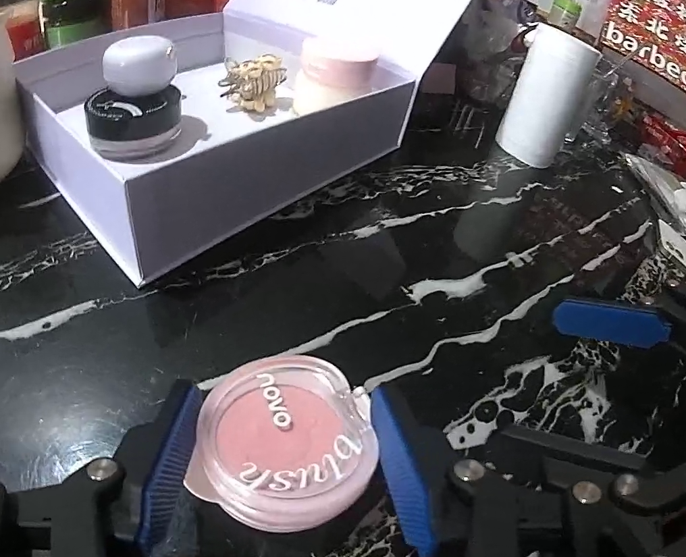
The estimated depth of the point at (35, 493) from the camera is 61 mm.
The distance between the lens and the point at (549, 283) is 244 mm.
The extra depth of the point at (19, 163) over the point at (384, 546) is 92 mm.
From where the picture was taken, the point at (85, 395) is about 135 mm away.
The distance between the camera and the point at (272, 474) comes out to 105 mm.
The distance between the lens and the point at (457, 248) is 245 mm.
